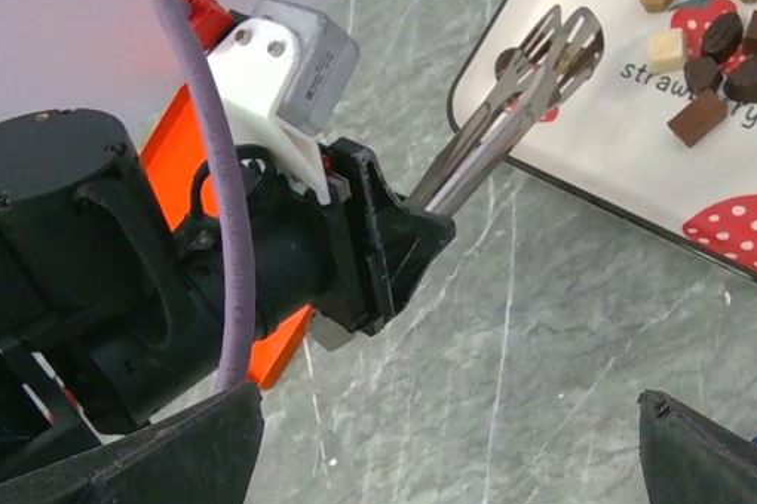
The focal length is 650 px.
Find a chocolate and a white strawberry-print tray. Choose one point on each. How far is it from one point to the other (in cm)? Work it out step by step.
Chocolate: at (722, 40), depth ≈ 44.1 cm
White strawberry-print tray: at (751, 197), depth ≈ 42.4 cm
Gap across the image ≈ 11.2 cm
Depth gap = 44.1 - 42.4 = 1.7 cm
Total distance = √(gap across the image² + depth gap²) = √(11.2² + 1.7²) = 11.3 cm
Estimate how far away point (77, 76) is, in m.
0.669
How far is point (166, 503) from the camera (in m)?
0.104
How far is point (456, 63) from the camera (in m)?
0.558
